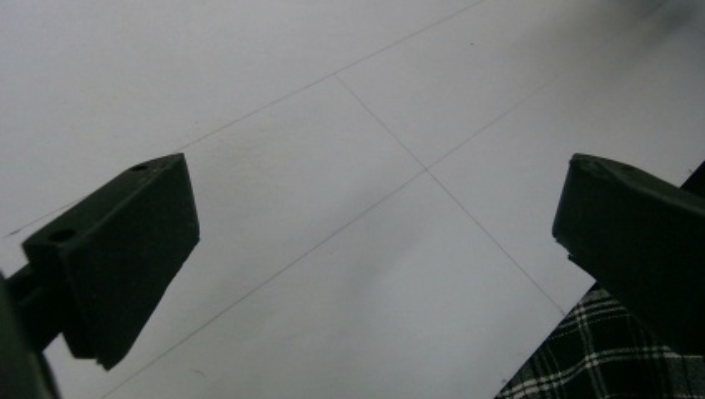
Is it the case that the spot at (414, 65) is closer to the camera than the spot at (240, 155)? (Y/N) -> N.
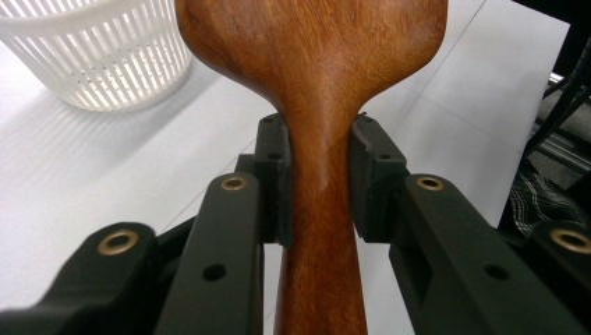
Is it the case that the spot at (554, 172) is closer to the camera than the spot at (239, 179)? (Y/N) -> N.
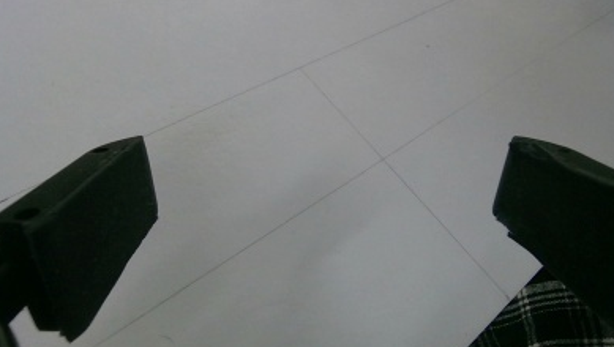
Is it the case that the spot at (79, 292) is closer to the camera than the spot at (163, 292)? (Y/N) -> Y.
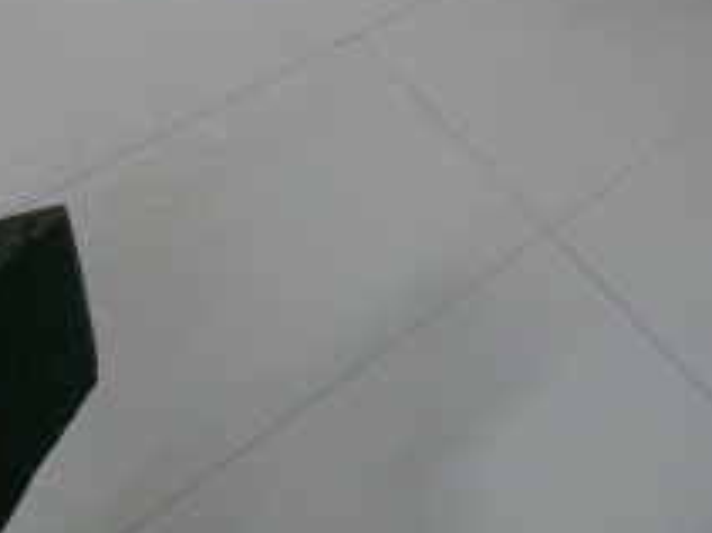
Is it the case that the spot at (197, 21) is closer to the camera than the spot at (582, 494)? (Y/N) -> N.
